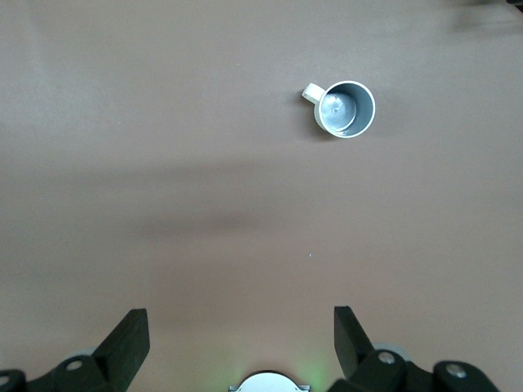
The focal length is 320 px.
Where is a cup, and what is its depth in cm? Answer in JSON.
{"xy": [344, 106], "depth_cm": 54.2}
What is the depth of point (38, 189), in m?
0.613
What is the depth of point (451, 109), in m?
0.539
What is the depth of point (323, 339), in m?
0.667
